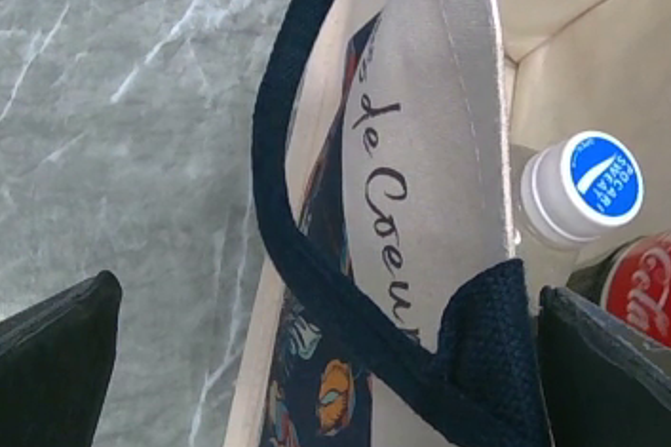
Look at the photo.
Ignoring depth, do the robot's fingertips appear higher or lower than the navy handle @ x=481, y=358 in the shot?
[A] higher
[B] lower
[A]

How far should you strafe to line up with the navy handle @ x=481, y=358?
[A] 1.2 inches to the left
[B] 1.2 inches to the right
[B]

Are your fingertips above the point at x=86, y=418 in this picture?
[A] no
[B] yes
[B]

